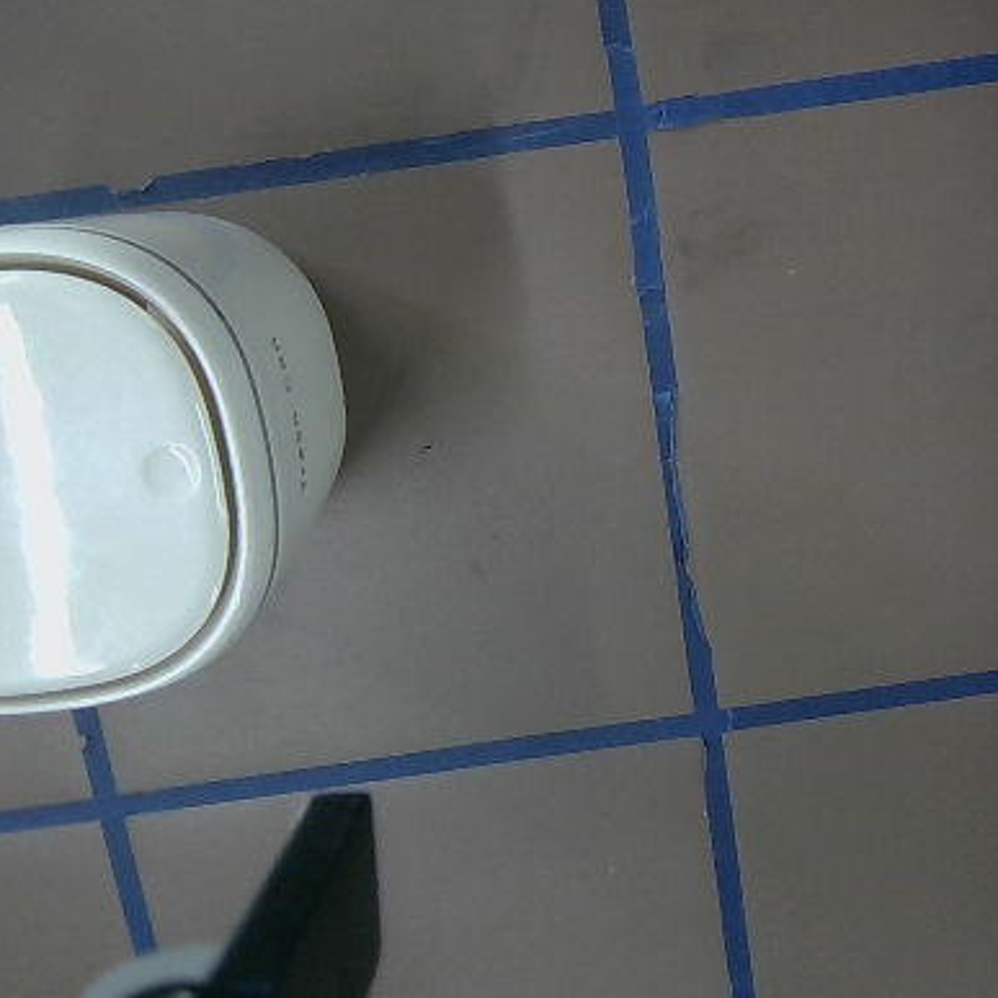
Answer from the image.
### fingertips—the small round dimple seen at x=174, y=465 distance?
20.7 centimeters

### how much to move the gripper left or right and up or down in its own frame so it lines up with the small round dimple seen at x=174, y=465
13.5 centimeters left and 2.2 centimeters up

